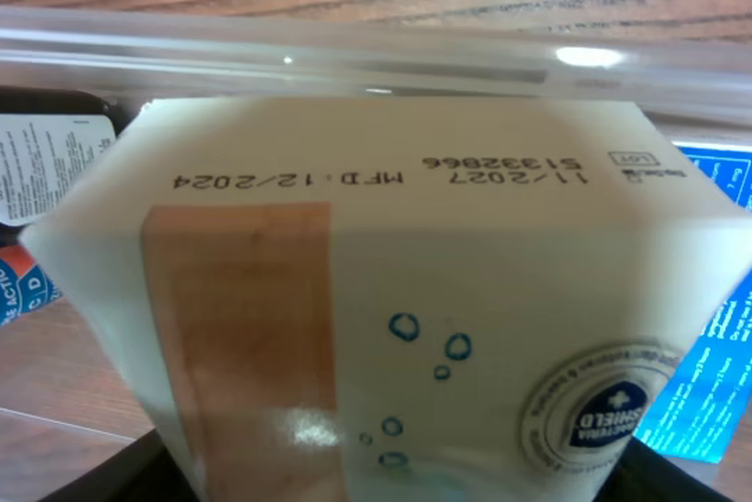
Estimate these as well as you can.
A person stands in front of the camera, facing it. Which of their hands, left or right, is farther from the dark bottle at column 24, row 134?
Left.
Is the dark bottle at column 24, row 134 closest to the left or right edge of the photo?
Left.
